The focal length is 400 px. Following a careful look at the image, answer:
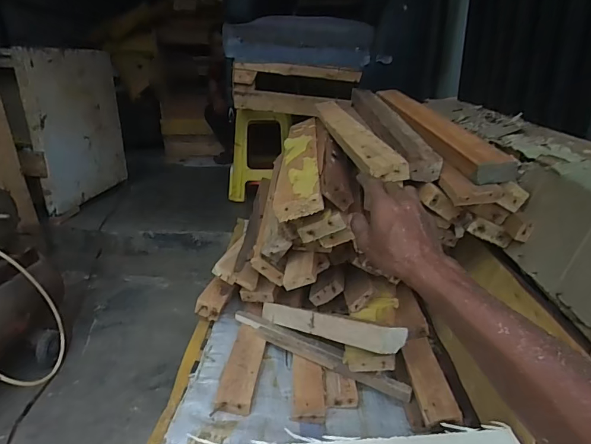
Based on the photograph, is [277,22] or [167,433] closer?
[167,433]

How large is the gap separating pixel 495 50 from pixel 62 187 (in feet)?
5.459

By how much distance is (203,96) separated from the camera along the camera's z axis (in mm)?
2645

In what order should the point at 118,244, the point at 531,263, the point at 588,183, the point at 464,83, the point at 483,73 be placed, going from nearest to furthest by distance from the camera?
the point at 588,183
the point at 531,263
the point at 483,73
the point at 464,83
the point at 118,244

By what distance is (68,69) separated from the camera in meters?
1.599

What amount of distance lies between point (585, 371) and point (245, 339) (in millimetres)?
609

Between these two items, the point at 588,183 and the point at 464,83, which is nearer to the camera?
the point at 588,183

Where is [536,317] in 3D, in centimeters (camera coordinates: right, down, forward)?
(33.5, 13.3, 55.1)

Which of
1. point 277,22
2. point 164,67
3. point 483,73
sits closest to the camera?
point 483,73

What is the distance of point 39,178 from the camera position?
62.43 inches

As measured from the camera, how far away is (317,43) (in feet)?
4.728

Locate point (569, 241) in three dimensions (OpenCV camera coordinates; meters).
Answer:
(0.361, 0.025, 0.522)

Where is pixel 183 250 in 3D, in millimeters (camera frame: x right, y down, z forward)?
(-465, 120, 1644)

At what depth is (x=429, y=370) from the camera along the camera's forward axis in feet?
2.228

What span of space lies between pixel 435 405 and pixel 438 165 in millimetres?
377

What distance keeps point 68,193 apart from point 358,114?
4.339 ft

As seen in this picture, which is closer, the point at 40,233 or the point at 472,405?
the point at 472,405

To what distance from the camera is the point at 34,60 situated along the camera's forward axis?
4.777 feet

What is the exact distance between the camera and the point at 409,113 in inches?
33.65

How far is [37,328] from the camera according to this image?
1.046 metres

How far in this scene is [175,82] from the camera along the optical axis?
2.666 metres

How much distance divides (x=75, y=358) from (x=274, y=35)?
1.244m

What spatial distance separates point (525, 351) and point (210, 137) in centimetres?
261.5
